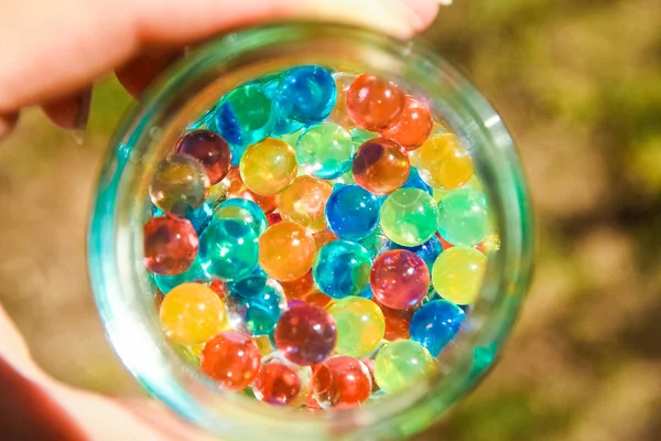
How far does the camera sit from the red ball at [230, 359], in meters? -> 0.182 meters.
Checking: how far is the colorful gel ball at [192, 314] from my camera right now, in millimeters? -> 181 millimeters.
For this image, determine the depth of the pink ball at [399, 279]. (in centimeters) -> 19.0 centimeters.
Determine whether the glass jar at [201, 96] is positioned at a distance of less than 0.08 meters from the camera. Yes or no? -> No.
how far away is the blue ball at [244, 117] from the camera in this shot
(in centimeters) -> 19.2 centimeters.
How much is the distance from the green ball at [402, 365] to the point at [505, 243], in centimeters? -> 2.8 centimeters.
